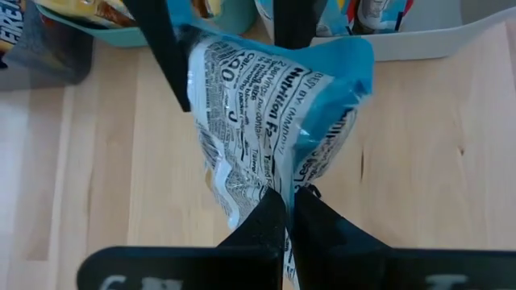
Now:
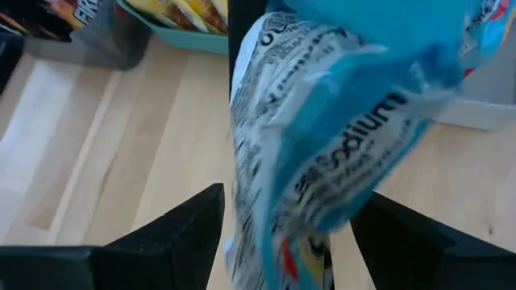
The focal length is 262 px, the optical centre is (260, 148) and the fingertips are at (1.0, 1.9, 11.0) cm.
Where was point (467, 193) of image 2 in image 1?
[435, 121]
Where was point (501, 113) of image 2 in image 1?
[452, 38]
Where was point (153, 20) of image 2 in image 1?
[88, 24]
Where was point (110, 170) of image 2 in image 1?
[92, 187]
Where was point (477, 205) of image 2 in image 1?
[447, 130]
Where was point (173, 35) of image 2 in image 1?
[115, 35]
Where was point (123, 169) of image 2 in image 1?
[104, 183]
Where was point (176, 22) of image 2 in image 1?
[113, 21]
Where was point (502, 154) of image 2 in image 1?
[461, 76]
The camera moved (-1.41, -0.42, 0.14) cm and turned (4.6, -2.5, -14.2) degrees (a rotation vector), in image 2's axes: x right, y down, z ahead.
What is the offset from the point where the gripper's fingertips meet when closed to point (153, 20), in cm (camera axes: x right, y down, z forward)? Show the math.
Same point in image 1: (88, 24)
Lens distortion: small, but there's too little parallax to triangulate reliably
Depth ~ 25.8 cm
Right of the camera = (x - centre x) * depth / focal length = (153 - 260) * 25.8 / 262 = -10.5 cm
Down from the camera = (y - centre y) * depth / focal length = (20 - 148) * 25.8 / 262 = -12.6 cm
Offset = (right, down, depth) - fingertips = (-10.5, -12.6, 25.8) - (1.0, 1.9, 11.0) = (-11.5, -14.5, 14.8) cm
Would the fingertips close on that exact spot? no
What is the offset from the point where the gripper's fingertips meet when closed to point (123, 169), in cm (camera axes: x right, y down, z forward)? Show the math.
Same point in image 1: (104, 183)
Lens distortion: small, but there's too little parallax to triangulate reliably
Depth ~ 29.0 cm
Right of the camera ~ -15.3 cm
Down from the camera ~ 2.4 cm
Offset = (right, down, depth) - fingertips = (-15.3, 2.4, 29.0) - (1.0, 1.9, 11.0) = (-16.3, 0.5, 18.0) cm
Would the fingertips close on that exact spot? no
